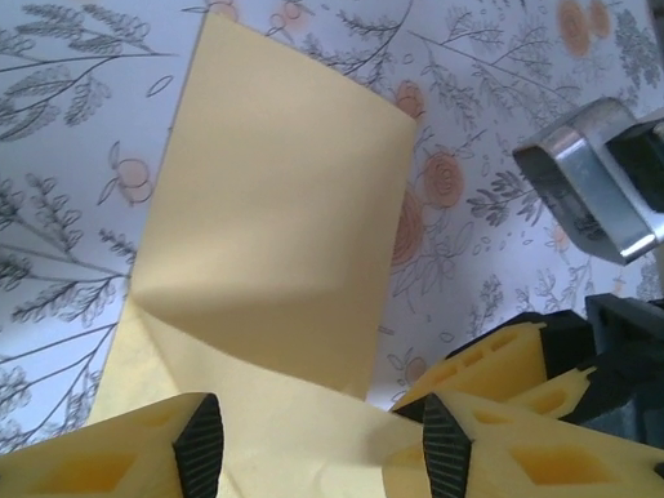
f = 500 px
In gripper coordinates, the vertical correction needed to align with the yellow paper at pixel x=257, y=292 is 23 mm down.
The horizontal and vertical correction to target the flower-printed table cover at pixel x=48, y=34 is 78 mm left and 61 mm up.
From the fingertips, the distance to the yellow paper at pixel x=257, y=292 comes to 84 mm.
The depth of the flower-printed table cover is 141 mm.
